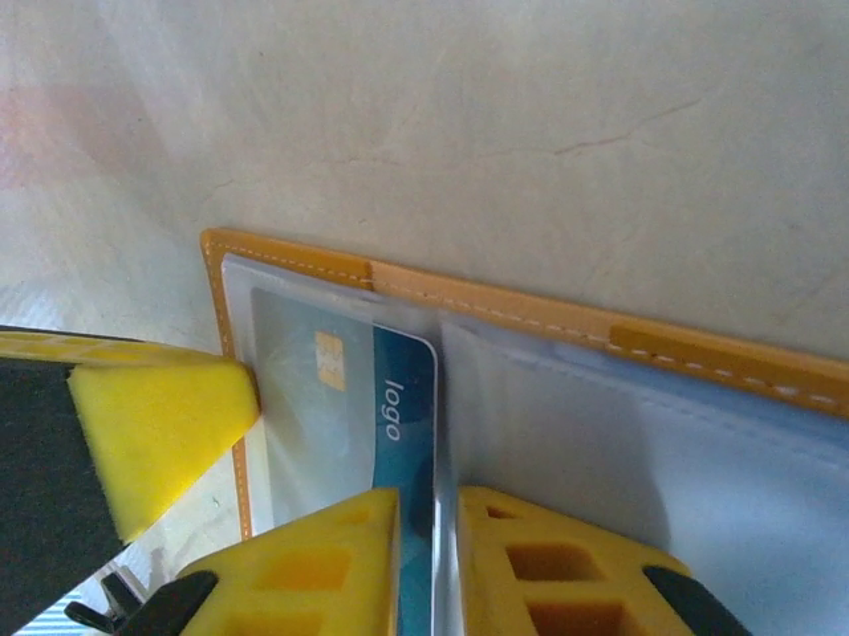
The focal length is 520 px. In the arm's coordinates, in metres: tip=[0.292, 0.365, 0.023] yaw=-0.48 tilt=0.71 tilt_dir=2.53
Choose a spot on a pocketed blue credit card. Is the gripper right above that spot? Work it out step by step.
Pocketed blue credit card: pixel (348, 399)
Where the gripper would land: (440, 504)
Offset right in the image: about -0.023 m
Offset up in the image: about 0.014 m
Image right, in the arm's axes = (cos(yaw), sin(yaw)) = (cos(-0.48), sin(-0.48)) = (0.887, -0.462)
Image up, in the arm's axes = (-sin(yaw), cos(yaw)) = (0.462, 0.887)
Move = offset right * image right + offset up * image up = -0.023 * (0.887, -0.462) + 0.014 * (0.462, 0.887) = (-0.014, 0.023) m
Target = tip + move = (0.292, 0.365) + (-0.014, 0.023) = (0.278, 0.388) m
Distance to move = sqrt((-0.014)^2 + 0.023^2) = 0.027 m
Lined up (within 0.02 m)? 0.027 >= 0.02, so no
